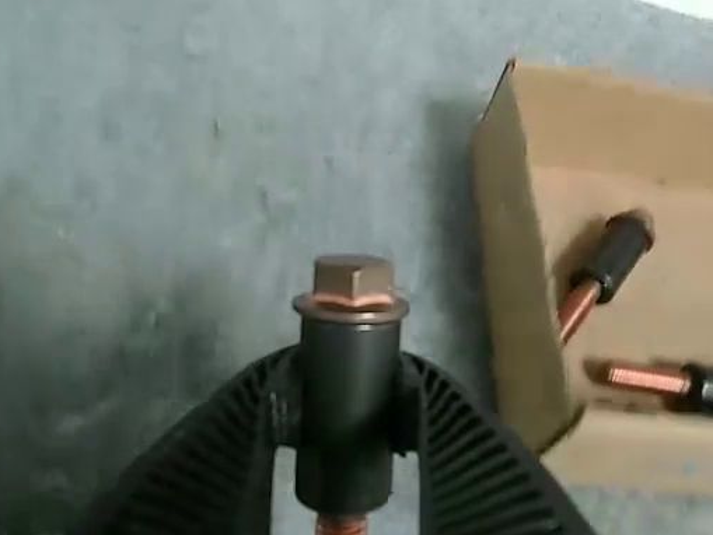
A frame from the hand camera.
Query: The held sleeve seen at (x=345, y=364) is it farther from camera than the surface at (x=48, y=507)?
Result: No.
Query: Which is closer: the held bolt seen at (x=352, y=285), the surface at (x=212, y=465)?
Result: Should be the surface at (x=212, y=465).
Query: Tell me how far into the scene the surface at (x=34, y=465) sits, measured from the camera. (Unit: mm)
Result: 185 mm.
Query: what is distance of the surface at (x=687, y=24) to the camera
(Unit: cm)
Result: Roughly 41.7 cm from the viewpoint.
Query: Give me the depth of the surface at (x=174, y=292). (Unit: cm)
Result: Estimated at 22.2 cm.
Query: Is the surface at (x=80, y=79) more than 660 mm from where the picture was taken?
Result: No.
